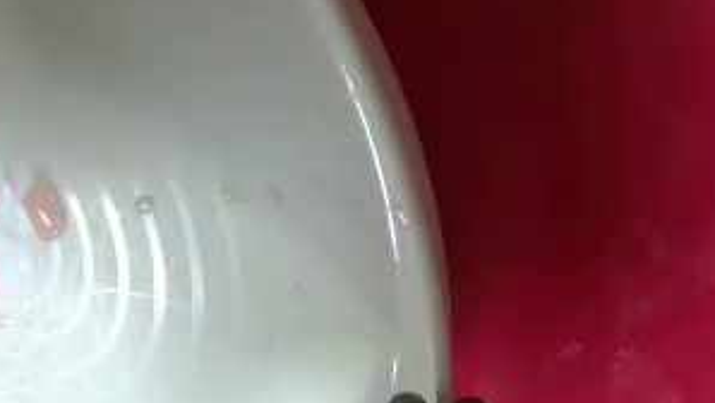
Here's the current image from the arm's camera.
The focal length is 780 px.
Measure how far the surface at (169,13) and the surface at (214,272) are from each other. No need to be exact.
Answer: About 40 millimetres
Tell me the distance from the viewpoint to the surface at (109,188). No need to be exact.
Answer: About 130 millimetres
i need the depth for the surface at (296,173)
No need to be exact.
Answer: About 112 millimetres
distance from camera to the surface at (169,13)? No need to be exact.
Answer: About 111 millimetres
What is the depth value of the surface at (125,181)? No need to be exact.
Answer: About 127 millimetres
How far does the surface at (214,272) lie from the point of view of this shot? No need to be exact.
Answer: About 126 millimetres
